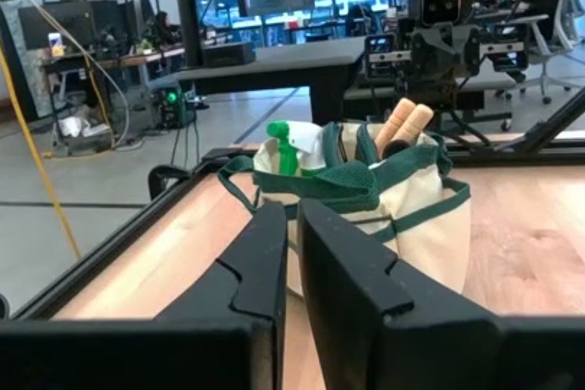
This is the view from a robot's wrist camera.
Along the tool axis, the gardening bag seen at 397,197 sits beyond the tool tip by 19.2 cm.
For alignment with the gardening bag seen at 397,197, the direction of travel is right.
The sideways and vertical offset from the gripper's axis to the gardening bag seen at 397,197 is 9.7 cm right and 9.5 cm down.
